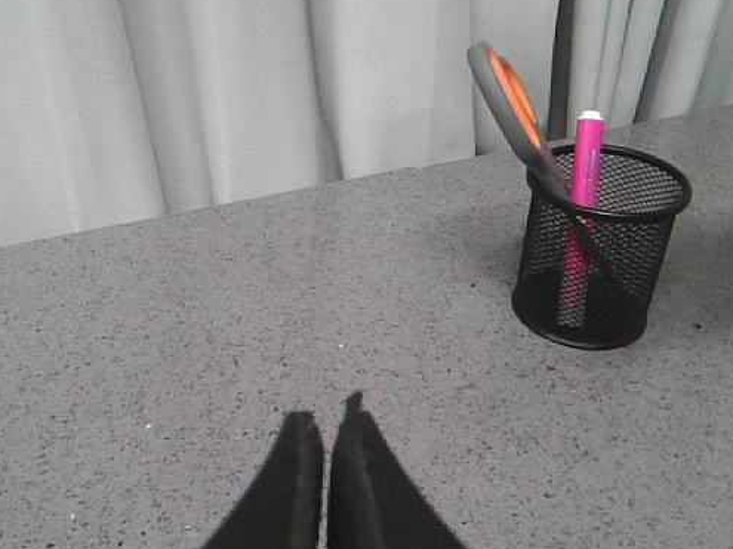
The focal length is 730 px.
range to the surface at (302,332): 17.7 in
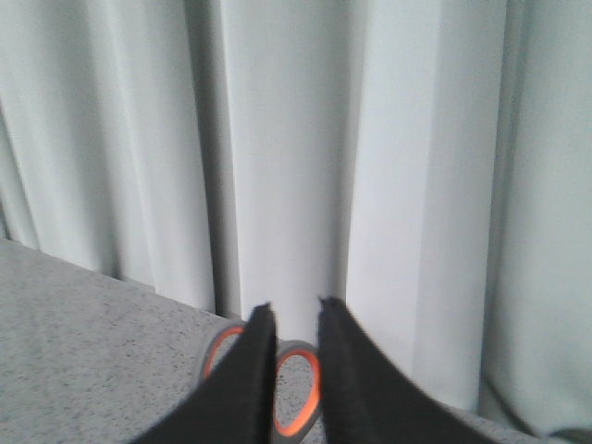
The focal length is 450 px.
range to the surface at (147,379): 16.3 in
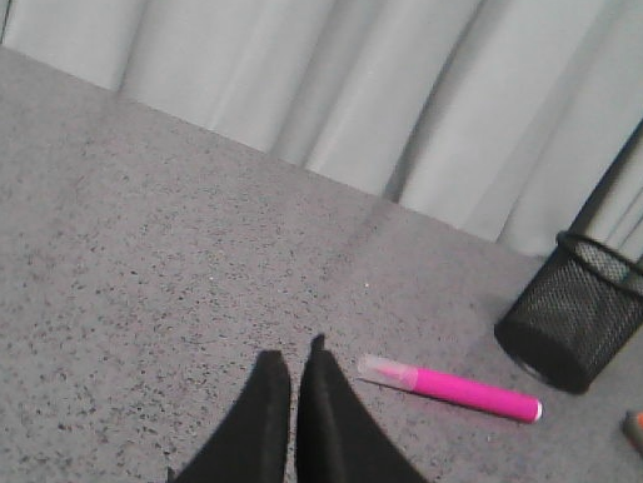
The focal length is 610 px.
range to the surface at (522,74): 23.8 in
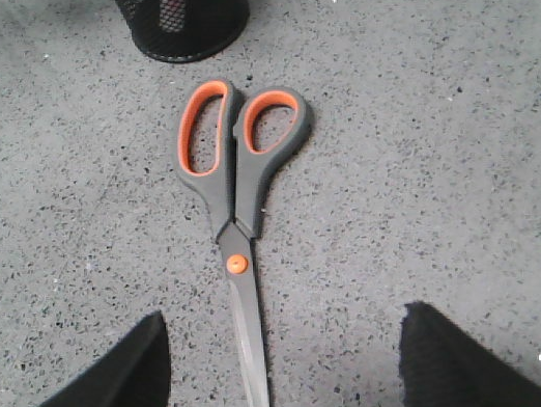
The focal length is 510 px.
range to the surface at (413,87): 11.5 in
